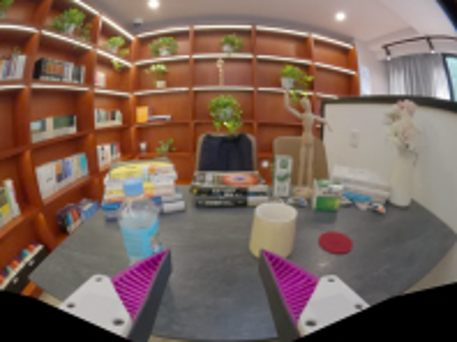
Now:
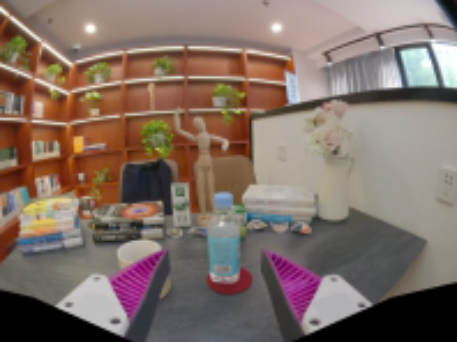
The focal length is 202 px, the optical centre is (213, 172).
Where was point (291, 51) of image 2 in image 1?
[354, 41]
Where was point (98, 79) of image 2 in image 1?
[163, 53]
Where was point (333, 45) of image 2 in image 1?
[391, 40]
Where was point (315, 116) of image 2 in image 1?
[393, 112]
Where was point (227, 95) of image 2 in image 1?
[295, 77]
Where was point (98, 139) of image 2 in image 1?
[163, 111]
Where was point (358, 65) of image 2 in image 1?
[414, 64]
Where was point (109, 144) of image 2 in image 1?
[175, 116]
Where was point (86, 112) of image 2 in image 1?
[151, 83]
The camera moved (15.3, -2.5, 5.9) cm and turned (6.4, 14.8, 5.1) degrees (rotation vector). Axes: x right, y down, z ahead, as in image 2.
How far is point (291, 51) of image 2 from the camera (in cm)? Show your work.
In image 1: (354, 41)
Lens distortion: too large to triangulate
Estimated depth ≈ 247.6 cm
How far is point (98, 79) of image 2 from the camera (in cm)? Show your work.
In image 1: (163, 53)
Lens distortion: too large to triangulate
Estimated depth ≈ 205.5 cm
